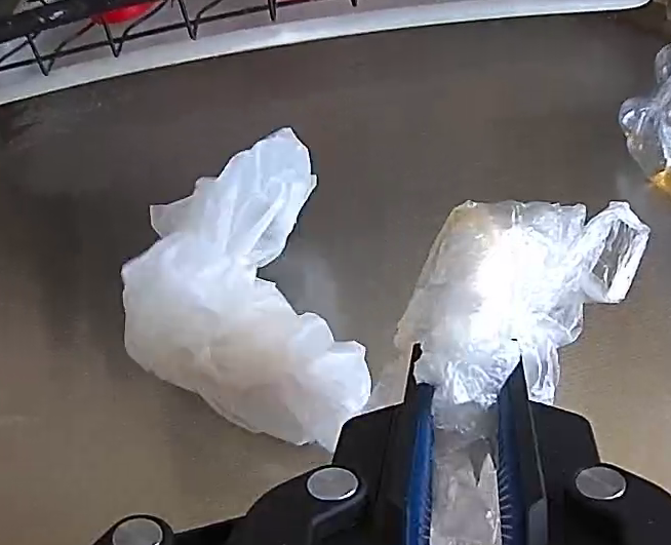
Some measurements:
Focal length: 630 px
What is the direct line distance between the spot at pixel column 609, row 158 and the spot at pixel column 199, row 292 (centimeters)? Around 17.8 centimeters
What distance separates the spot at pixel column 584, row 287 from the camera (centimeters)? Around 12.6 centimeters
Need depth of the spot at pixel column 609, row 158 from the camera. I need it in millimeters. Around 246 millimeters
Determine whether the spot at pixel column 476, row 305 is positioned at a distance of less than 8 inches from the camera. Yep
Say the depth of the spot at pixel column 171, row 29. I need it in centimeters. Around 27.3 centimeters
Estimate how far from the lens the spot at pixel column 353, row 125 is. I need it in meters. Around 0.276 meters
